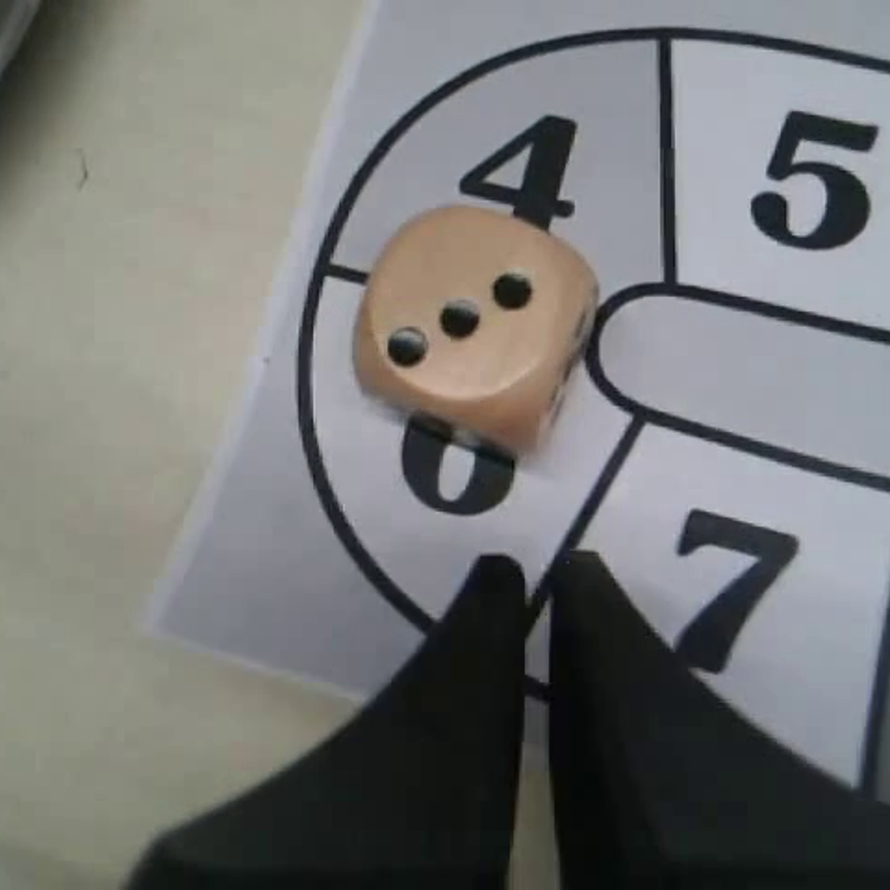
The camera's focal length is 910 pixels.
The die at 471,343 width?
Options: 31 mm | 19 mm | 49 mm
31 mm
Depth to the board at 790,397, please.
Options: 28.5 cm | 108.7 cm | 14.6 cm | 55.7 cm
14.6 cm
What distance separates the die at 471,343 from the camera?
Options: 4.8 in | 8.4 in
4.8 in
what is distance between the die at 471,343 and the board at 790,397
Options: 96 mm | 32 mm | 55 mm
55 mm
